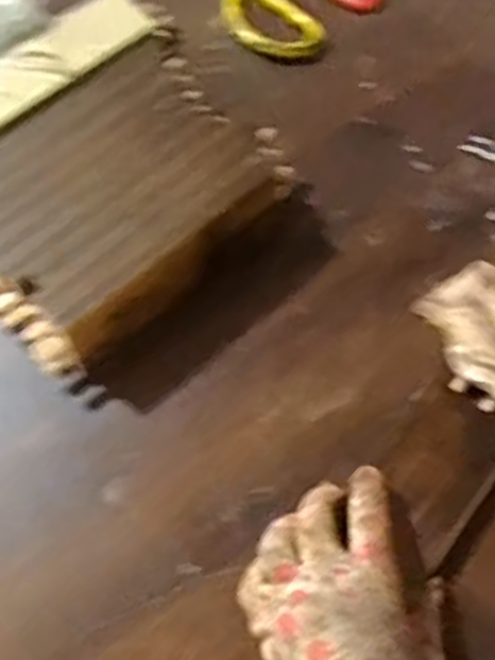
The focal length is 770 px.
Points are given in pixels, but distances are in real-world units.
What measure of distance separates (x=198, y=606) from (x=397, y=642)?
0.118 metres

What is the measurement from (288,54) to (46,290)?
0.286 metres

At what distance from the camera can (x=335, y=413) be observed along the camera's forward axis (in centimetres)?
48.9

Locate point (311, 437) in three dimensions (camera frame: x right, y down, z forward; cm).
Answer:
(4.0, 6.7, 48.2)

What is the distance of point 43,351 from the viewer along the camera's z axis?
0.467m

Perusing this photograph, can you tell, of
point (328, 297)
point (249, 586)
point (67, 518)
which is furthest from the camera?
point (328, 297)

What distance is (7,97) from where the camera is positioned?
0.554m

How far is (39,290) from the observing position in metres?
0.466

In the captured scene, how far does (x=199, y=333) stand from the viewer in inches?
21.45

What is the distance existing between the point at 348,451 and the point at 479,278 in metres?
0.143

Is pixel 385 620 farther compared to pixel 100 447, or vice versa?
pixel 100 447

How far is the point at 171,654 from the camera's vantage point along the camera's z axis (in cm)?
42.3

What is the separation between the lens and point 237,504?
1.536 feet

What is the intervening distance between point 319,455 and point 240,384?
6.9cm

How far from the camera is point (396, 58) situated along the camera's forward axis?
0.615m

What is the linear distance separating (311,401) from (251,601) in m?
0.134

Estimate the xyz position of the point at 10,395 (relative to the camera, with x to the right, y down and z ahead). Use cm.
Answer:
(-15.4, 4.2, 49.4)

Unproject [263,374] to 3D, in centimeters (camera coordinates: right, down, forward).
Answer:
(1.1, 2.9, 50.4)

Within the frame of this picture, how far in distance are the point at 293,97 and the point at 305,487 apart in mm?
302

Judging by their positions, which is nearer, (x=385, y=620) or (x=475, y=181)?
(x=385, y=620)

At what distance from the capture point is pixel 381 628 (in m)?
0.370

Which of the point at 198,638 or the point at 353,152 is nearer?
the point at 198,638

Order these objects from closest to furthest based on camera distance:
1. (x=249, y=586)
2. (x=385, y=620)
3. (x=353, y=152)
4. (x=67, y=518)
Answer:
1. (x=385, y=620)
2. (x=249, y=586)
3. (x=67, y=518)
4. (x=353, y=152)
